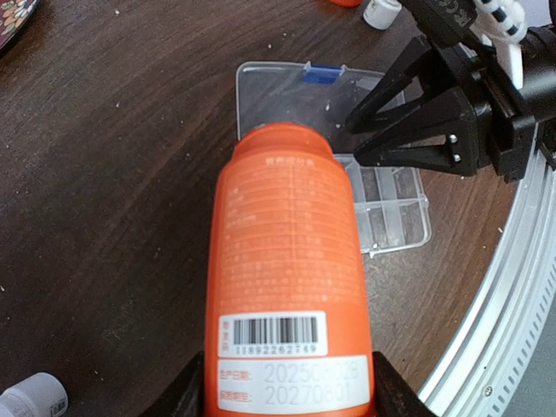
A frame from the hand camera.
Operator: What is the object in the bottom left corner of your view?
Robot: It is a white cylindrical container, lying partly out of view.
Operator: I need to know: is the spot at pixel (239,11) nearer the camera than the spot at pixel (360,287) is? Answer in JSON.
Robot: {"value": false}
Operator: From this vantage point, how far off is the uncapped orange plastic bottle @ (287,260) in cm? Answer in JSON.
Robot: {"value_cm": 7.2}
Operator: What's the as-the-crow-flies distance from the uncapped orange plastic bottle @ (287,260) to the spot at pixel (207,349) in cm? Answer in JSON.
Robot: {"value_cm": 3.4}
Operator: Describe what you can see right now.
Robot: An orange bottle with a barcode label is held over a dark wooden table, with a clear compartment box behind it, a black robot gripper at the upper right and a white container at the lower left.
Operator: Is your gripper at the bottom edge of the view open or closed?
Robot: Closed around an object.
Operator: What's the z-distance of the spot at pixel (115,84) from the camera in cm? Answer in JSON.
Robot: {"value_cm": 18.2}
